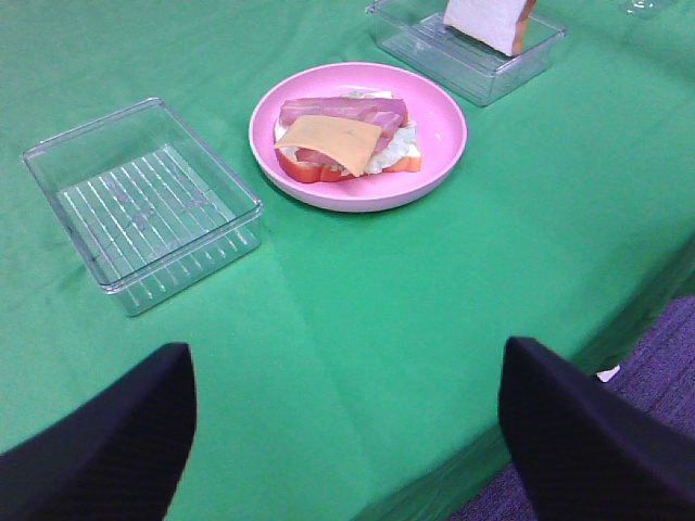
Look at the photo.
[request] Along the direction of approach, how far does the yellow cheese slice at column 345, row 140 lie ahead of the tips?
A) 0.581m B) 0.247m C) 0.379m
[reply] C
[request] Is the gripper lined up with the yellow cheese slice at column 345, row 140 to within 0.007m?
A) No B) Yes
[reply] A
